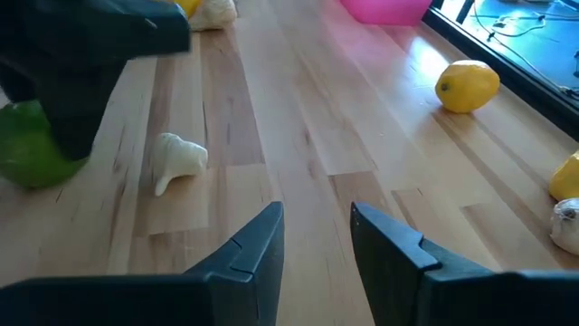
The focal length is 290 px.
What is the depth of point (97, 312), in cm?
3.5
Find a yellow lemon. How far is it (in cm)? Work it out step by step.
Location: (469, 81)
Edges: (447, 67), (483, 103)
Size in the image = sqrt((483 - 447)**2 + (103 - 67)**2) = 51 px
Physical size ~ 5.1 cm
Distance from the camera = focal length * physical size / size in the image = 290 * 5.1 / 51 = 29.0 cm
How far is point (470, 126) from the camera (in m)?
0.293
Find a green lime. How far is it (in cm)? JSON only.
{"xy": [34, 167], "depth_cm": 16.8}
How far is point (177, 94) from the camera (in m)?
0.269
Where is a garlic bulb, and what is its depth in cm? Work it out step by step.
Location: (179, 157)
Edges: (153, 164), (205, 164)
Size in the image = 205 - 153 = 52 px
Physical size ~ 3.4 cm
Distance from the camera = focal length * physical size / size in the image = 290 * 3.4 / 52 = 19.0 cm
